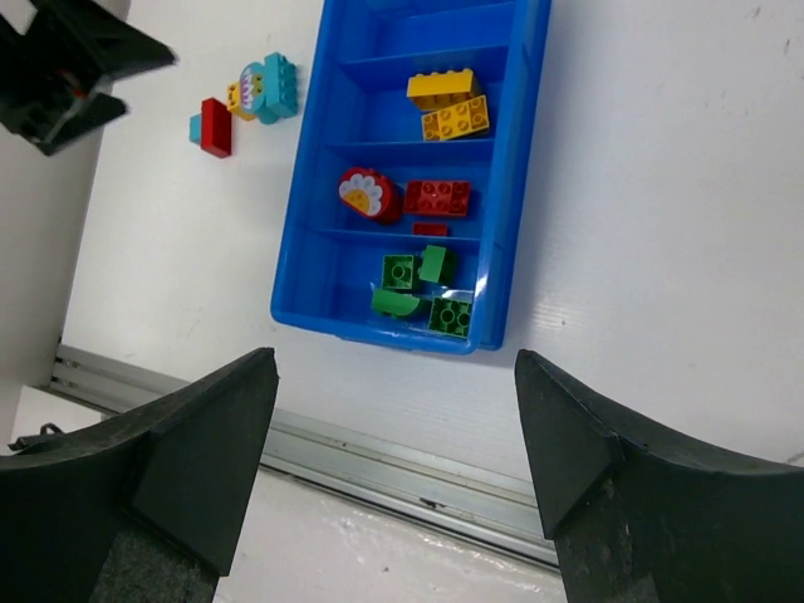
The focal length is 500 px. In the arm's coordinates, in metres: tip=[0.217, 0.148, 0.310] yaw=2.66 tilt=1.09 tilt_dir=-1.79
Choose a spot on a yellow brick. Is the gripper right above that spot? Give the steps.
Yellow brick: pixel (436, 91)
Where the gripper would land: (567, 372)
Error right in the image ≈ -0.096 m
Error up in the image ≈ 0.255 m
Image right, in the arm's axes = (cos(yaw), sin(yaw)) = (cos(2.66), sin(2.66)) = (-0.886, 0.463)
Image up, in the arm's axes = (-sin(yaw), cos(yaw)) = (-0.463, -0.886)
Move = error right * image right + error up * image up = -0.096 * (-0.886, 0.463) + 0.255 * (-0.463, -0.886) = (-0.033, -0.270) m
Goal = tip + move = (0.217, 0.148) + (-0.033, -0.270) = (0.184, -0.122) m
Length of the move = sqrt((-0.033)^2 + (-0.270)^2) = 0.272 m
Lined up (within 0.02 m)? 0.272 >= 0.02, so no
